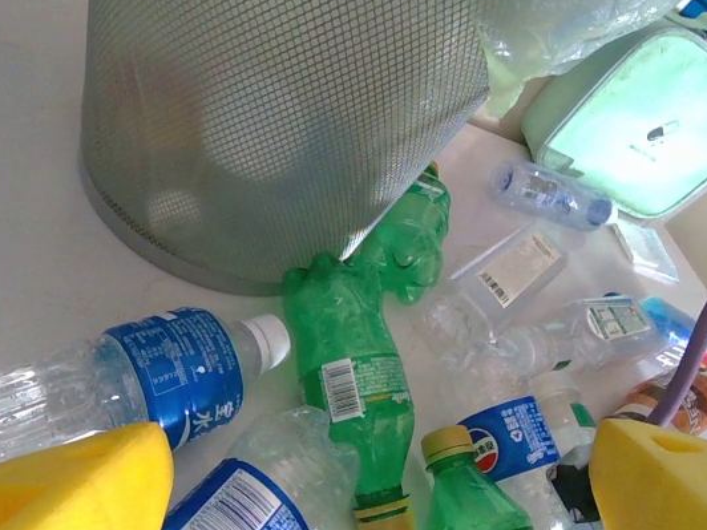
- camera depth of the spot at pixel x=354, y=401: 27.6 centimeters
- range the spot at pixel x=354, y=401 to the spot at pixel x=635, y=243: 57.1 centimeters
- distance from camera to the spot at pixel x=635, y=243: 68.9 centimeters
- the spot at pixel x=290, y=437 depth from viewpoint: 24.8 centimeters
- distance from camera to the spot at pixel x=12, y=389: 19.8 centimeters
